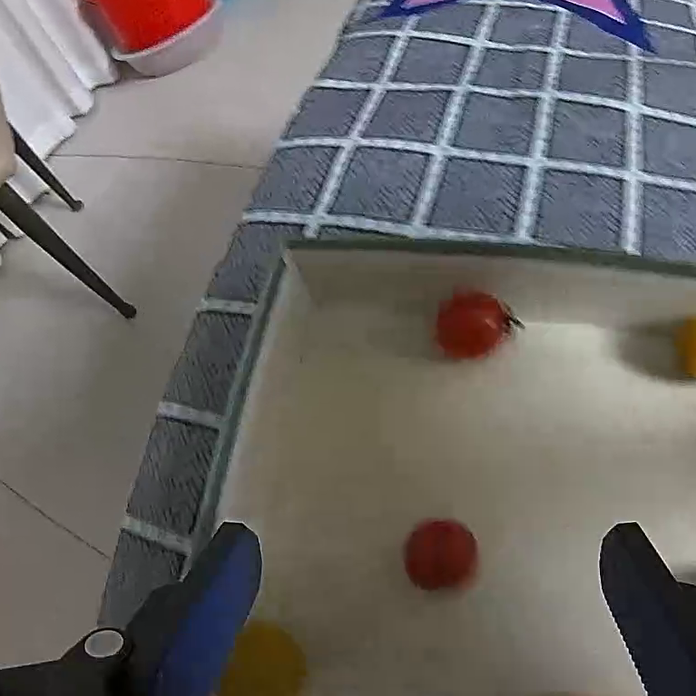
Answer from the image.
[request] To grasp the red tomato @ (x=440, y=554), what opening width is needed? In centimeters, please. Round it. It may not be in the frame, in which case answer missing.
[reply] 2 centimeters
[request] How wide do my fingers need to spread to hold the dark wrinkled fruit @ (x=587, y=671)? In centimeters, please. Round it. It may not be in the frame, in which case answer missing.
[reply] missing
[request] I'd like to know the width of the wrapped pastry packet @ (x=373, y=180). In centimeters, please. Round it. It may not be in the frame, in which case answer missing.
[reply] missing
